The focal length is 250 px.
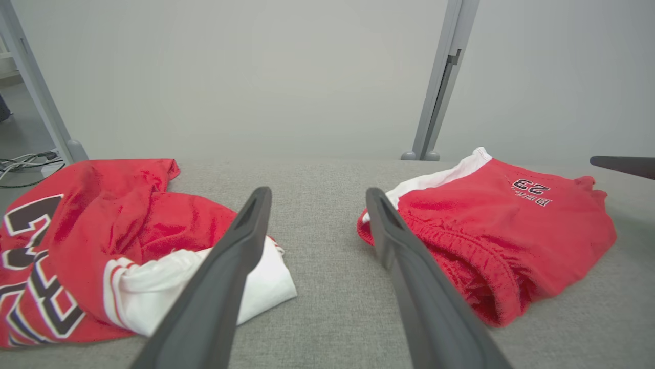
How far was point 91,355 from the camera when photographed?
15.0 cm

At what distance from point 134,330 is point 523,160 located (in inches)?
34.63

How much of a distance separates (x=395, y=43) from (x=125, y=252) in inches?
23.02

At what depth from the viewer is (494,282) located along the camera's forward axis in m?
0.15

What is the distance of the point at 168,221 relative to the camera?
20.6 cm

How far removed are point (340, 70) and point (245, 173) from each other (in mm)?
358

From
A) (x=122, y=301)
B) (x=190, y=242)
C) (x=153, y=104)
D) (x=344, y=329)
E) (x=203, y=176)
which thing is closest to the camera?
(x=122, y=301)

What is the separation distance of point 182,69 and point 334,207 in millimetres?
536

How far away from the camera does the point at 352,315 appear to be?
6.93 inches

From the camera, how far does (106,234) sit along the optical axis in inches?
6.53

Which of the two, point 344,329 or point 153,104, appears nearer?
point 344,329

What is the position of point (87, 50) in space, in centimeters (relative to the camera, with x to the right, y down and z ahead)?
(-55.4, -29.4, 54.9)

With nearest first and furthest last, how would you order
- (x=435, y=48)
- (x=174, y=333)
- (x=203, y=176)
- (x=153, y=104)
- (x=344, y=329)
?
(x=174, y=333) → (x=344, y=329) → (x=203, y=176) → (x=435, y=48) → (x=153, y=104)

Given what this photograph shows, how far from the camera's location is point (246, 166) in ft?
1.20

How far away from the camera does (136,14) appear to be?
0.51 meters

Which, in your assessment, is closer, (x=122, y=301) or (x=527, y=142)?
(x=122, y=301)

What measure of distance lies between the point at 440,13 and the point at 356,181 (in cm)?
44.2

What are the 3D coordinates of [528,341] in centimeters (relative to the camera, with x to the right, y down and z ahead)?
(13.7, 11.1, 16.3)

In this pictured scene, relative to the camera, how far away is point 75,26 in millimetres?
521

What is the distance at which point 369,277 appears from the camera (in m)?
0.20

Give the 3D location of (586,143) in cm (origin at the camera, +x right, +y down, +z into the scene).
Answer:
(72.4, -9.6, 66.7)

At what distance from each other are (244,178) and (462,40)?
0.55m

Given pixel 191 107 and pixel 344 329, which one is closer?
pixel 344 329
